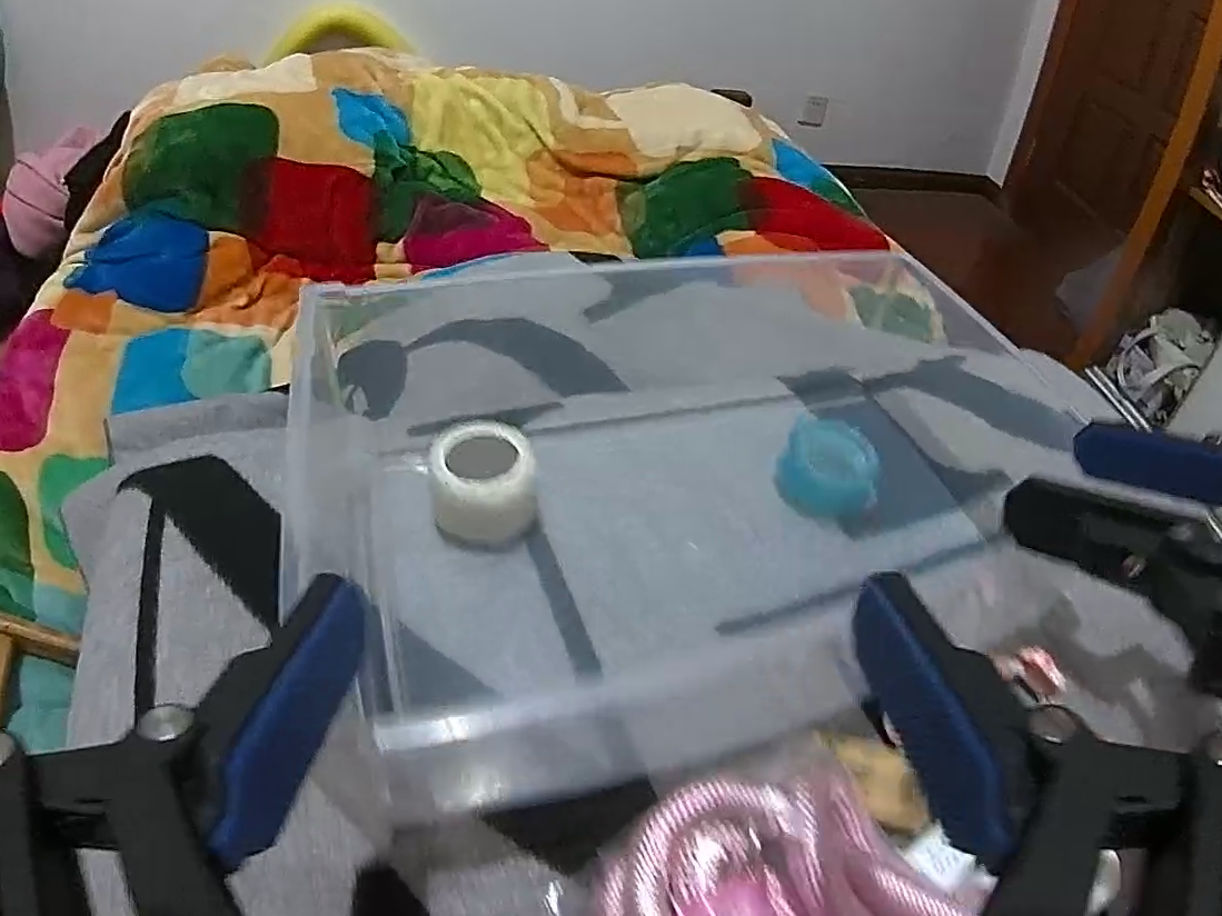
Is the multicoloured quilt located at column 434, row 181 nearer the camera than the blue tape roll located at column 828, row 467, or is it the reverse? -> The blue tape roll
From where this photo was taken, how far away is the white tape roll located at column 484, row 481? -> 234mm
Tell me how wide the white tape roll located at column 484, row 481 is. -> 36mm
